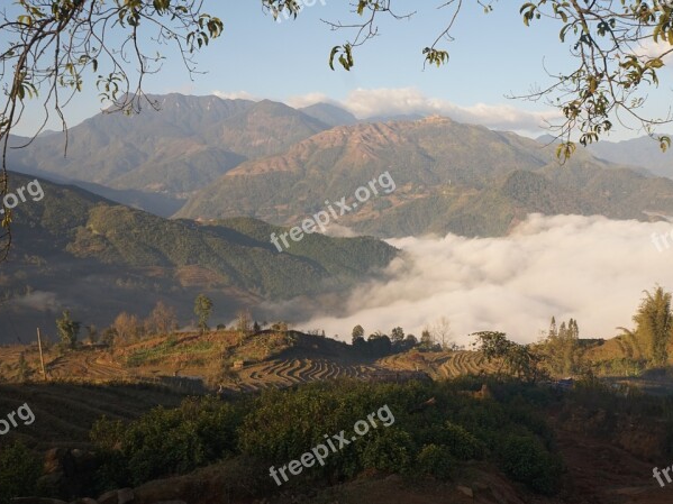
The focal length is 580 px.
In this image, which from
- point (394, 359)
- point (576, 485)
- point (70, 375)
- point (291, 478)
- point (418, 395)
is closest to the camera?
point (291, 478)

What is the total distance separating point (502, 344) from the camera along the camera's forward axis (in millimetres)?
32138

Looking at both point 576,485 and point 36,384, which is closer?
point 576,485

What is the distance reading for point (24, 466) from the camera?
30.0 feet

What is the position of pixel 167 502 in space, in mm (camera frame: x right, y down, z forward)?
(-2566, 3828, 9029)

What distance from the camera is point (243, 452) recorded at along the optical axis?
447 inches

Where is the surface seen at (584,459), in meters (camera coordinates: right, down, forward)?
(7.28, 6.09, 16.80)

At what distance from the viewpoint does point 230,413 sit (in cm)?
1316

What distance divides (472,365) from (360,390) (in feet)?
150

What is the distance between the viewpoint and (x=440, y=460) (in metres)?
10.6

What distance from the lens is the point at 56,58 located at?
5029 millimetres

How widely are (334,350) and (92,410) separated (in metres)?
47.6

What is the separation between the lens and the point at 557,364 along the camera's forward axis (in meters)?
50.2

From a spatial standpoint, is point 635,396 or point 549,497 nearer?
point 549,497

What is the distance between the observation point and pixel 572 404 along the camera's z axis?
23.9 m

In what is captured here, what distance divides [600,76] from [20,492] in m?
9.68

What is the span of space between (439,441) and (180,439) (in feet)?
17.4

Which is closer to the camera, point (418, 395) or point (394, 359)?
point (418, 395)

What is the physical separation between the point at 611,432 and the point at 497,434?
8.53 metres

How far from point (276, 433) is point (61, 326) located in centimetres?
5588

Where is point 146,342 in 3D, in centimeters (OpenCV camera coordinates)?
(-1949, 937, 6093)

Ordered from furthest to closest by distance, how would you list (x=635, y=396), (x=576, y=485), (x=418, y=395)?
(x=635, y=396) → (x=418, y=395) → (x=576, y=485)

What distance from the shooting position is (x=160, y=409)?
13128 millimetres
